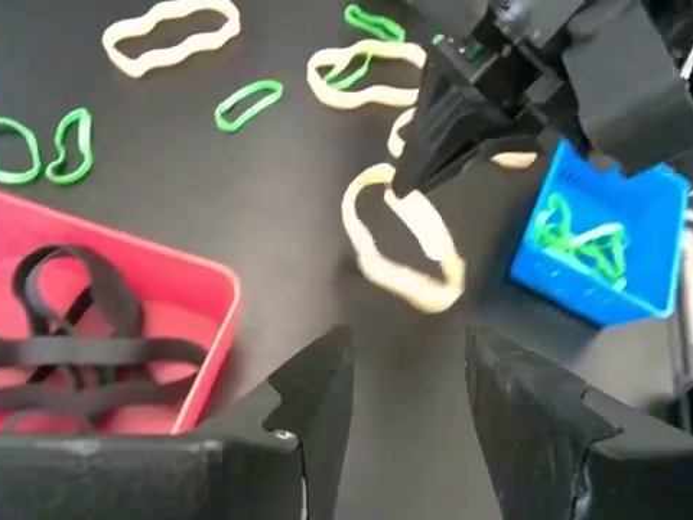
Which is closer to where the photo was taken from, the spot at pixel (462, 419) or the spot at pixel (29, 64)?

spot at pixel (462, 419)

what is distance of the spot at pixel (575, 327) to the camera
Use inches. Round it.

15

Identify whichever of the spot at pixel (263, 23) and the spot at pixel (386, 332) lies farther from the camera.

spot at pixel (263, 23)

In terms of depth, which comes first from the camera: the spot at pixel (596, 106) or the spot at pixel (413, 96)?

spot at pixel (596, 106)

